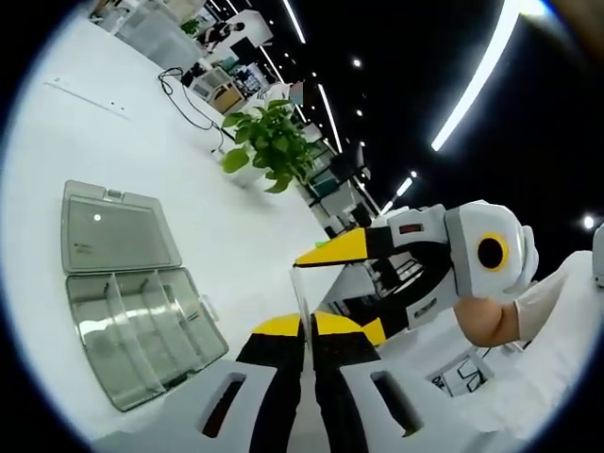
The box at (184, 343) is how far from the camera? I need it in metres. 0.174
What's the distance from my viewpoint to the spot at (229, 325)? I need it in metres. 0.265
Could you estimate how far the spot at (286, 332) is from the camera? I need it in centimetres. 8.2
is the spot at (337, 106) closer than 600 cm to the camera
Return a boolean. True
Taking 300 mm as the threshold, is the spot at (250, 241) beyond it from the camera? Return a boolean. True
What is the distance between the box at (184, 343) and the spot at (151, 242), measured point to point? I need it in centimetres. 13.3
